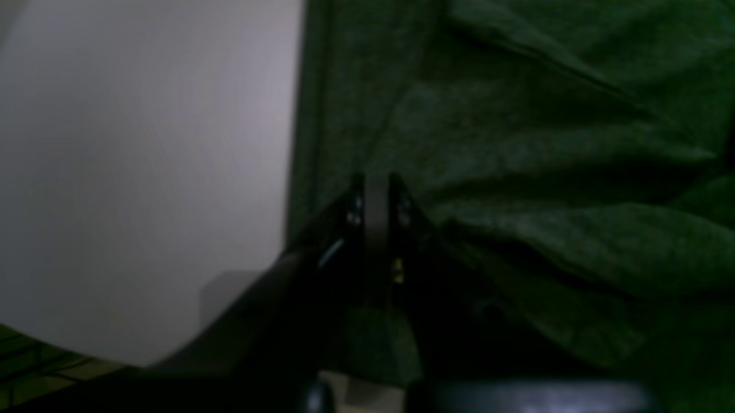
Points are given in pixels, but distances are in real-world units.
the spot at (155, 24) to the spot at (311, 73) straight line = 8.4 cm
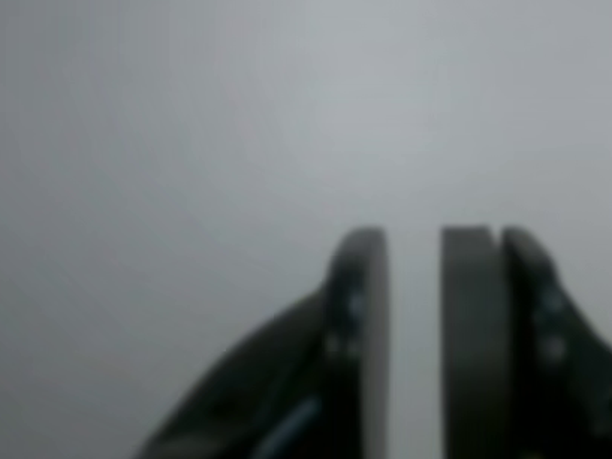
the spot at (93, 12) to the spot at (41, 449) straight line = 11.8 cm
